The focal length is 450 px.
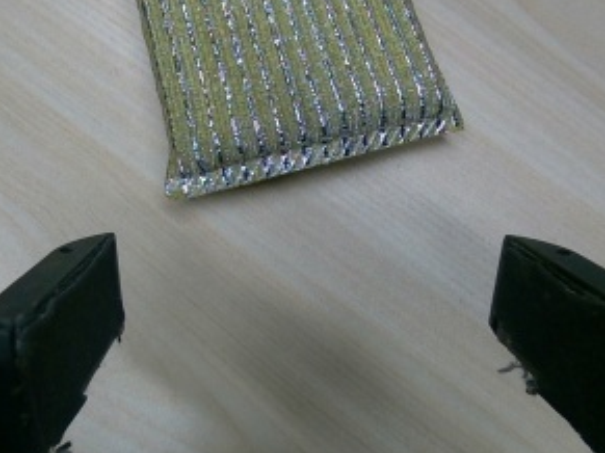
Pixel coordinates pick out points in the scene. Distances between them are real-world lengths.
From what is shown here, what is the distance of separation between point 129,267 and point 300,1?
0.111 meters

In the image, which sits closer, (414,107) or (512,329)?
(512,329)

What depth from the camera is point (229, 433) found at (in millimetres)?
133

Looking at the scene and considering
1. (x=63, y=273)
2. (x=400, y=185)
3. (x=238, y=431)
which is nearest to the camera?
(x=63, y=273)

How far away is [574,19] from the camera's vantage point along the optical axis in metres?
0.175

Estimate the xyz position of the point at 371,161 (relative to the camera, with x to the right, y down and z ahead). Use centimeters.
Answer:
(2.3, -2.2, 15.5)

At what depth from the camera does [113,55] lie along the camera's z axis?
0.501 ft

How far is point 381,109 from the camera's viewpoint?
0.486ft

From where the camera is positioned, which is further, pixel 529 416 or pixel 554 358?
pixel 529 416

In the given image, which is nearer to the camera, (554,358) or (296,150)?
(554,358)

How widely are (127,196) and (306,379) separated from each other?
0.081m

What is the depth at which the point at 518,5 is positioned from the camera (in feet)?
0.571

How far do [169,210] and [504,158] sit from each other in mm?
115

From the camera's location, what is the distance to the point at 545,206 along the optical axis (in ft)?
0.522

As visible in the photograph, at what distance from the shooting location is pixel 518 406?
0.475ft

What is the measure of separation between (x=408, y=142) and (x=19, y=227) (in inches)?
5.17

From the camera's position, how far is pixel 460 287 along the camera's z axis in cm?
15.0

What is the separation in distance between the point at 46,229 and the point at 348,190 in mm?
99

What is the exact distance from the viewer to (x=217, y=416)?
0.440 ft

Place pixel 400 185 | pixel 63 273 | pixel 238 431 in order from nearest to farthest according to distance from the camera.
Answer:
pixel 63 273
pixel 238 431
pixel 400 185

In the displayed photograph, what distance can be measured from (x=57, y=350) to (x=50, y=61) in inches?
4.89

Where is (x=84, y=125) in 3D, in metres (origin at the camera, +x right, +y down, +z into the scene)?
(-0.074, -0.034, 0.147)

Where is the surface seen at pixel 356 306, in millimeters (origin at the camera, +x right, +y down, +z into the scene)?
(17, 25, 145)
